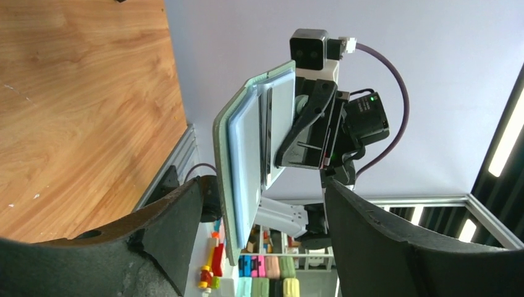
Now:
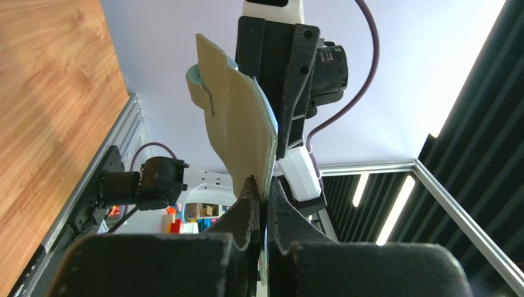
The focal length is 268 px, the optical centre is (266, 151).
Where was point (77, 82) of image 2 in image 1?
[151, 110]
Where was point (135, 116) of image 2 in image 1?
[190, 143]
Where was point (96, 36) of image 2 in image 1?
[167, 75]
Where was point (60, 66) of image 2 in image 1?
[141, 97]
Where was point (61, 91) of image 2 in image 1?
[140, 116]
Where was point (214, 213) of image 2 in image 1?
[254, 250]
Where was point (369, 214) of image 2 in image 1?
hidden
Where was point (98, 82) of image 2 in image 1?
[166, 111]
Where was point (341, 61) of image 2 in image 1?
moved
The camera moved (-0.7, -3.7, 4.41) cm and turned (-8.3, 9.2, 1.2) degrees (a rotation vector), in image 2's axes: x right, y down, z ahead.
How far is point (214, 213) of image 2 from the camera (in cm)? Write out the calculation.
Match in image 1: (254, 250)
Lens distortion: small
Without the rotation = (254, 250) rotated by (8.3, -9.2, -1.2) degrees = (213, 210)
Shift in y = 210 - 213 = -3 px, too small to triangulate
Depth ≈ 427.9 cm
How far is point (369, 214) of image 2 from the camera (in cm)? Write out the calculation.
Match in image 1: hidden, so can't triangulate
Depth ≈ 362.0 cm
